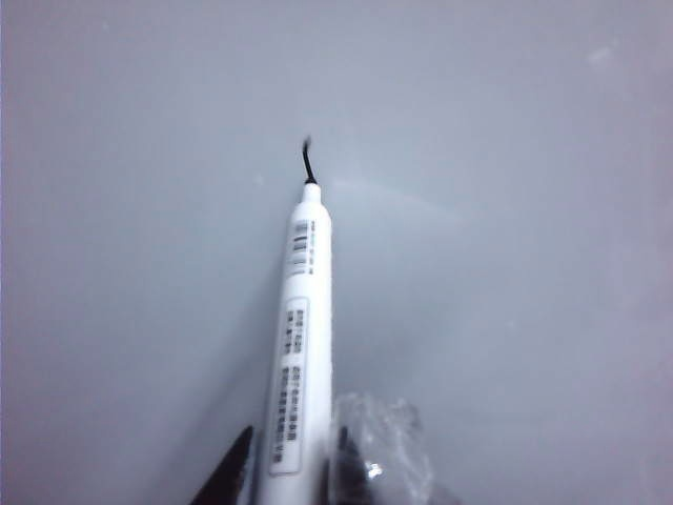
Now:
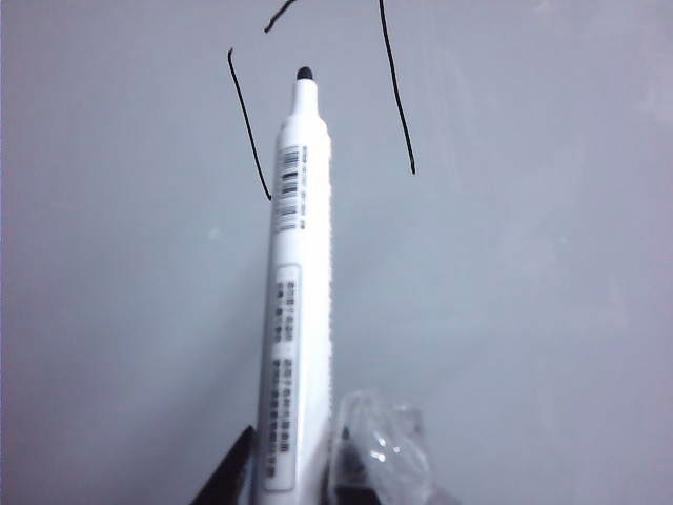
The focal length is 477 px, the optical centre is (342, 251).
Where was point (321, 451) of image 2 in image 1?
moved
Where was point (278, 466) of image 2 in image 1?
moved
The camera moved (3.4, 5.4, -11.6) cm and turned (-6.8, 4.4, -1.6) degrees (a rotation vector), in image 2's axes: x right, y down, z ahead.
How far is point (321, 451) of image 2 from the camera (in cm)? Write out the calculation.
In image 1: it moved, so can't triangulate
Depth ≈ 9.3 cm
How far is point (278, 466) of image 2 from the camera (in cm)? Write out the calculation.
In image 1: it moved, so can't triangulate
Depth ≈ 8.2 cm
